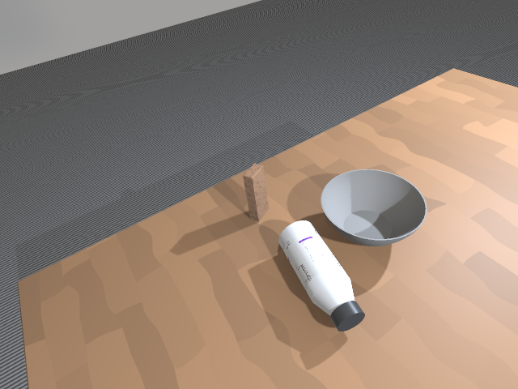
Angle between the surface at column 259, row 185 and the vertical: 0°
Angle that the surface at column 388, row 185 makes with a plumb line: 29°
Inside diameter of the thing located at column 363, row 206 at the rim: 115 millimeters
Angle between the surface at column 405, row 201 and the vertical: 31°
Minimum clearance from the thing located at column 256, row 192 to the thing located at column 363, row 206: 75 millimeters
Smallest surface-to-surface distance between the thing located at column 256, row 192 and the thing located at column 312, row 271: 59 millimeters
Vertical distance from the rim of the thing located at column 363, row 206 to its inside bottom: 46 millimeters
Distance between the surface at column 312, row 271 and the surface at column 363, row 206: 148 millimeters
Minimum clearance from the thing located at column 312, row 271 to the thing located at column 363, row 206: 18 millimeters
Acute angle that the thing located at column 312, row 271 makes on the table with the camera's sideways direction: 69°
